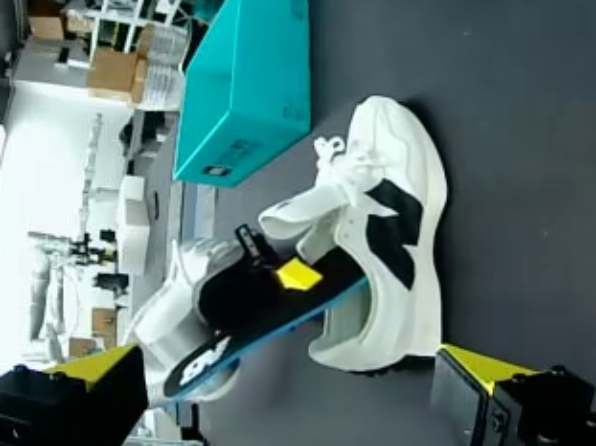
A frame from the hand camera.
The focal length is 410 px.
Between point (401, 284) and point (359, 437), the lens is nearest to point (401, 284).
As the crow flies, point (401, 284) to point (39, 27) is 526 centimetres.
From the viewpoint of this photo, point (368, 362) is 34 centimetres away.
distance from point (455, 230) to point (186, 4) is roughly 414 centimetres
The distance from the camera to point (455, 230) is 37 centimetres.
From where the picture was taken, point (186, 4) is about 359 centimetres away.
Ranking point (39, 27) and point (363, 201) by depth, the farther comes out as point (39, 27).
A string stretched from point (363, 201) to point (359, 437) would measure 30 centimetres.
